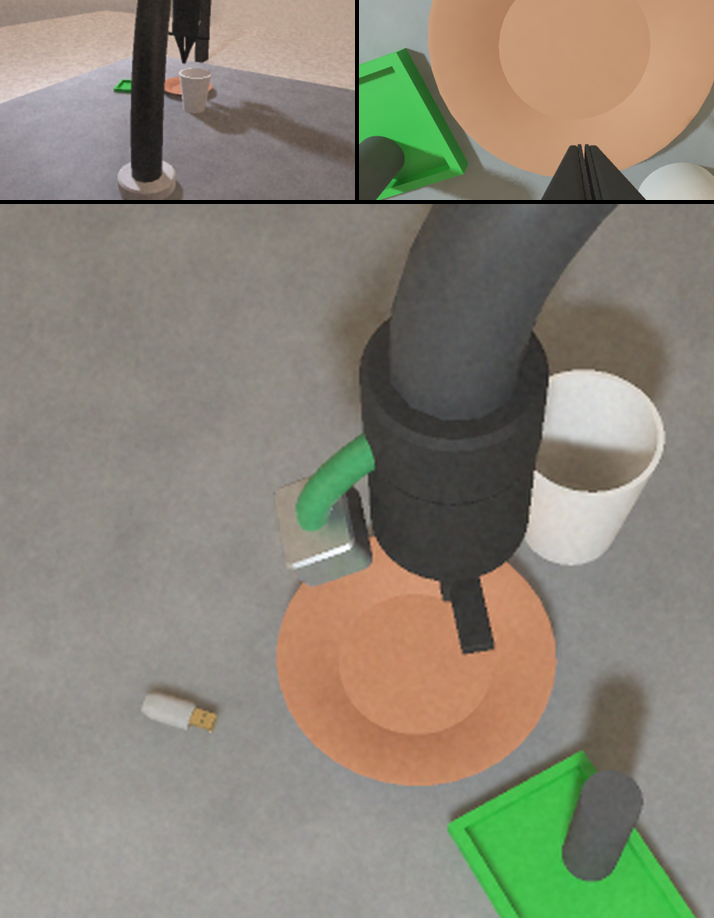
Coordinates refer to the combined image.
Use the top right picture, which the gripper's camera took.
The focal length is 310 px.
(1) Estimate how far from the lens the tray located at (x=361, y=117) is. A rough figure will do.
Solution: 18 cm
(2) Is the plate located at (x=574, y=43) in excess of 20 cm from the lens? Yes or no?
Solution: no
(3) Out of the spot at (x=702, y=46) and the spot at (x=441, y=110), which is closer in?
Solution: the spot at (x=702, y=46)
(4) distance from camera to the spot at (x=506, y=133)? A rough figure will do.
Solution: 17 cm
(5) How much distance separates the camera from the spot at (x=644, y=94)? A rough figure will do.
Solution: 16 cm
(6) Say whether the spot at (x=469, y=143) is located less than 34 cm from the camera that shot this. Yes or no?
Solution: yes
(7) What's the z-distance of the spot at (x=407, y=12) from the camera? A rough figure will do.
Solution: 16 cm
